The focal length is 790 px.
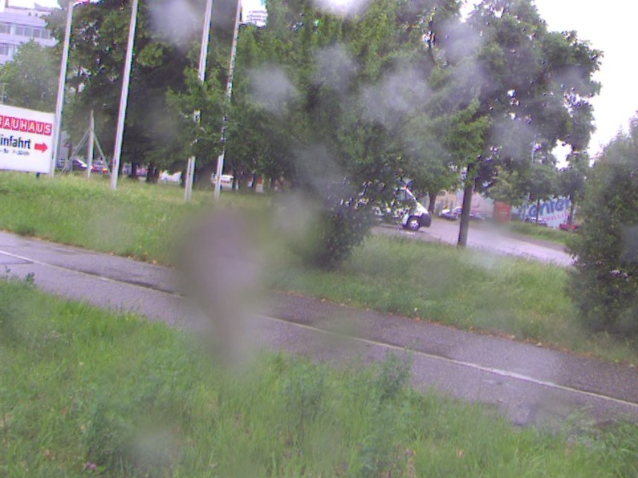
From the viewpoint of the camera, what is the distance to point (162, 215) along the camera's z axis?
749 inches

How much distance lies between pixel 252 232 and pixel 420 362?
11.1 metres

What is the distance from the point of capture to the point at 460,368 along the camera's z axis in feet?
24.8

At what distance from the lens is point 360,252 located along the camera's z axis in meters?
16.2

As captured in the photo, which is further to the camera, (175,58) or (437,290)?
(175,58)

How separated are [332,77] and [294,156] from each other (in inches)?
61.7

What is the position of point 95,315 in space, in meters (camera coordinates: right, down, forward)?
(-2.08, 0.69, 7.65)

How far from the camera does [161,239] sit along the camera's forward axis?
52.1 feet

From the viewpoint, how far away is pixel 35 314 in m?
6.58

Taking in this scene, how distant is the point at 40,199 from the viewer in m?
21.6

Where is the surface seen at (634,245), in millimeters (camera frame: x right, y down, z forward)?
(3836, 85, 9348)

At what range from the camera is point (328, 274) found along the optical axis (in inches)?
504

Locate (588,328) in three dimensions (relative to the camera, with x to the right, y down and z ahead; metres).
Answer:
(3.60, 1.15, 10.33)

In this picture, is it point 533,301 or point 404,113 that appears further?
point 404,113

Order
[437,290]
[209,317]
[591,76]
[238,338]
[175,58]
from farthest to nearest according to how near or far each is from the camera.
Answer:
[175,58] > [591,76] > [437,290] > [209,317] > [238,338]

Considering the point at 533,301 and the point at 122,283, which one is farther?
the point at 533,301

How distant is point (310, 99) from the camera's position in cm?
1217

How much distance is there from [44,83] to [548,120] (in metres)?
12.6

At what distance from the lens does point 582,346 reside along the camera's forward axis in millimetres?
9145

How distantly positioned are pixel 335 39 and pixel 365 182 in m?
2.74

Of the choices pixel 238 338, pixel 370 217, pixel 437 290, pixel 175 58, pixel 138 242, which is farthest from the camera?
pixel 175 58

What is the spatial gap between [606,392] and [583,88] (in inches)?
515

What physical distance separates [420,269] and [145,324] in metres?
8.30
